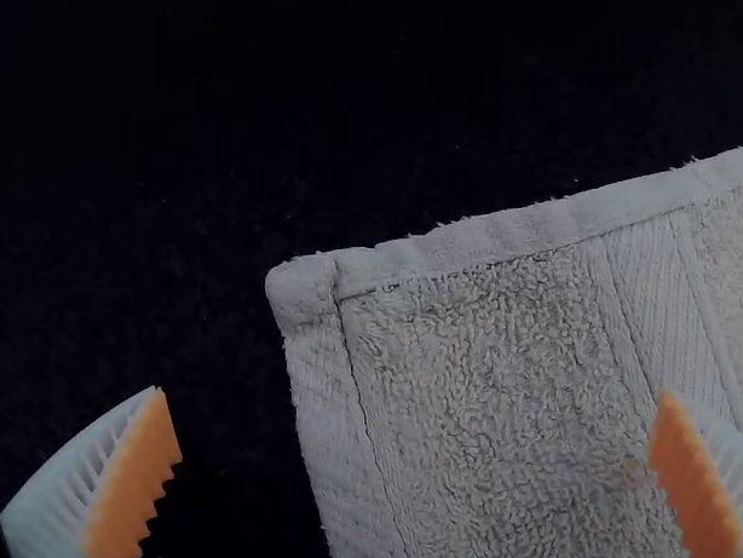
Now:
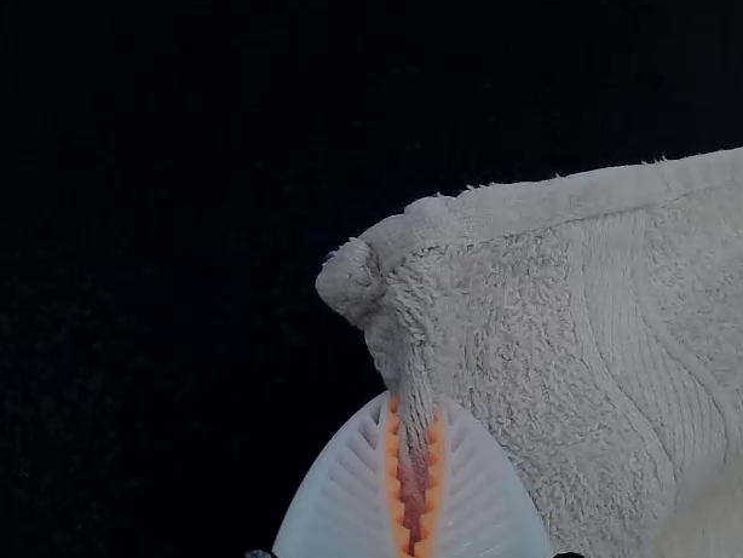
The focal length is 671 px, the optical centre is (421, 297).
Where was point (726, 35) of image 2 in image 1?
out of view
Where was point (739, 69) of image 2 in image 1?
out of view
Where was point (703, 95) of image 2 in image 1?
out of view
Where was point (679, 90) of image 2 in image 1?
out of view
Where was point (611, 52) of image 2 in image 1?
out of view
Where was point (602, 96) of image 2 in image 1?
out of view
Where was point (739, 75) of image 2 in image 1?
out of view
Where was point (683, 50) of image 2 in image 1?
out of view
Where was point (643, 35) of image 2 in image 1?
out of view
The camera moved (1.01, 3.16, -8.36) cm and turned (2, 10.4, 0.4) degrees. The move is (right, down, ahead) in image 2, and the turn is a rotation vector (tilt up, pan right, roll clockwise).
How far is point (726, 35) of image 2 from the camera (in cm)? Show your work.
Same point in image 1: out of view, so can't triangulate
Depth ≈ 34.1 cm
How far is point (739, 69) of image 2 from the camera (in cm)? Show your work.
Same point in image 1: out of view, so can't triangulate
Depth ≈ 32.6 cm
